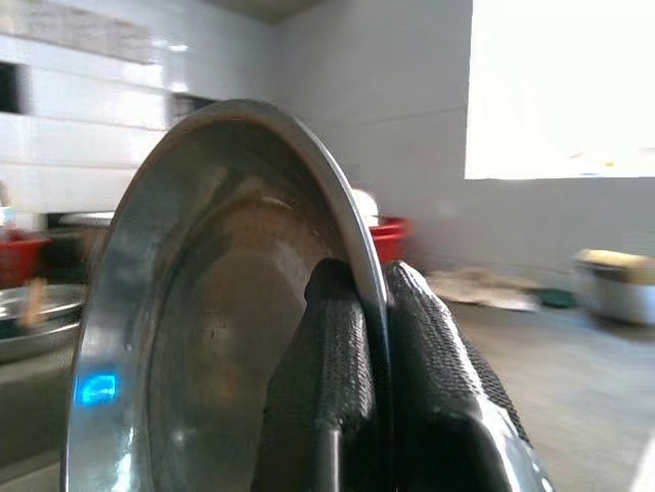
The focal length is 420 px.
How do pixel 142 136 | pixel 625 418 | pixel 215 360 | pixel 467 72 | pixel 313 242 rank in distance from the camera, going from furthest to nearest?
1. pixel 142 136
2. pixel 467 72
3. pixel 625 418
4. pixel 215 360
5. pixel 313 242

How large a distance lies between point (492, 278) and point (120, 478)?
2.325 ft

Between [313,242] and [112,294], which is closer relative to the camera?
[313,242]

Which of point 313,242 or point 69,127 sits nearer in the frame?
point 313,242

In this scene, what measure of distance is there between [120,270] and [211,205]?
5.6 cm

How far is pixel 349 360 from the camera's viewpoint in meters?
0.063

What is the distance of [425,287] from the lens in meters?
0.081

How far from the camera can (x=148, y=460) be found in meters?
0.178

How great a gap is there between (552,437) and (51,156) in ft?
3.230

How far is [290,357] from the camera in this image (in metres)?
0.067

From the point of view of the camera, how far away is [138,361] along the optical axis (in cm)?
19.5

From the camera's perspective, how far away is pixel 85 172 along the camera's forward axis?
912 mm

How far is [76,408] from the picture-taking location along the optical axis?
17.9 cm

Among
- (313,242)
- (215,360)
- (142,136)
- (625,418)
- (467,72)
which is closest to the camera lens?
(313,242)

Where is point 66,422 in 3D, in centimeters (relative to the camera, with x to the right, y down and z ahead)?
(-11.0, 7.7, 17.7)

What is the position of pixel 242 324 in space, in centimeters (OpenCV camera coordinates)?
(-3.2, 3.2, 16.1)

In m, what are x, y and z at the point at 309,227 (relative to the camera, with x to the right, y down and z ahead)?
(-0.005, -0.004, 0.134)

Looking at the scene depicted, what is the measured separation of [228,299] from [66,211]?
35.20 inches

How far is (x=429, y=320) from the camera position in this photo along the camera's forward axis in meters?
0.071

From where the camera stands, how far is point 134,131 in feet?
3.188

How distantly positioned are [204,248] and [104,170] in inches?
34.94

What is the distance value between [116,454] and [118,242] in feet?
0.299

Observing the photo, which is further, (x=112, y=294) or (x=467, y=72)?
(x=467, y=72)
